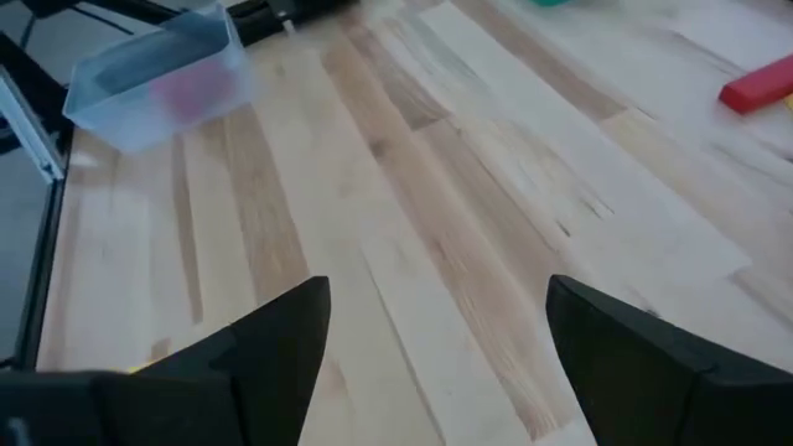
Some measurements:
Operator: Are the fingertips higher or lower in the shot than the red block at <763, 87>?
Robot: lower
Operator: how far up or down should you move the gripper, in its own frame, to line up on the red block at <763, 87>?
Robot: up by 0.048 meters
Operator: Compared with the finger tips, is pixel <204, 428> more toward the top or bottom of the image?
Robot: bottom
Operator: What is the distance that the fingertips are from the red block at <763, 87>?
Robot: about 0.348 meters
